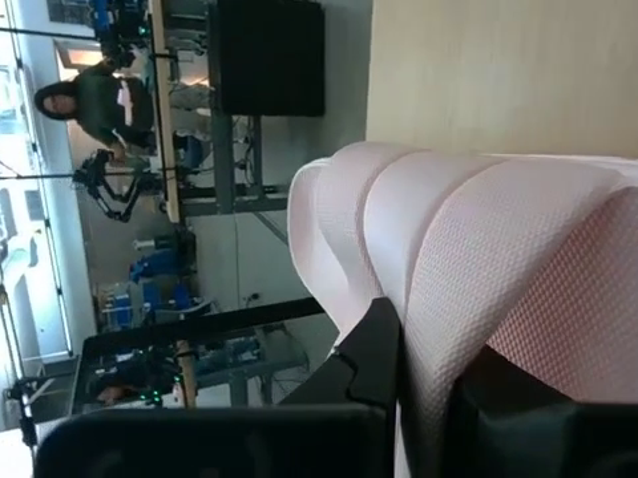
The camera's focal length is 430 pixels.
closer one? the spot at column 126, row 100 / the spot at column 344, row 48 the spot at column 344, row 48
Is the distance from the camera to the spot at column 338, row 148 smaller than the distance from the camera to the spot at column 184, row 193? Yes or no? yes
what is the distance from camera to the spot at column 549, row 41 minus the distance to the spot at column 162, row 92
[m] about -2.54 m
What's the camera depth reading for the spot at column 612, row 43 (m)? about 0.11 m
